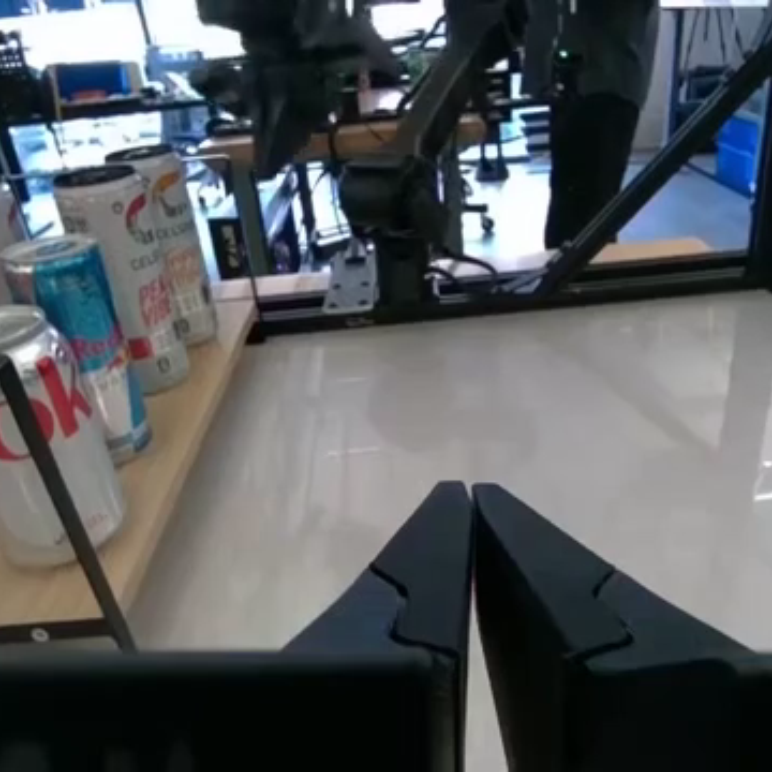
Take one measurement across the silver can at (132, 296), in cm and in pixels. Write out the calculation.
Physical span: about 15.5 cm
Edge pixels: (94, 169), (160, 389)
Span in pixels = sqrt((160 - 94)^2 + (389 - 169)^2) = 230 px
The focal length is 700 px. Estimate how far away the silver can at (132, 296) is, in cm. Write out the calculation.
Depth = focal length * physical span / span in pixels = 700 * 15.5 / 230 = 47.2 cm
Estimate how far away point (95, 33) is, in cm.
342.7
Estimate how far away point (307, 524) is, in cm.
44.3
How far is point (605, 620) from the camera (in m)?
0.064
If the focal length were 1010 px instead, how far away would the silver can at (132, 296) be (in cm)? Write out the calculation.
Depth = focal length * physical span / span in pixels = 1010 * 15.5 / 230 = 68.1 cm
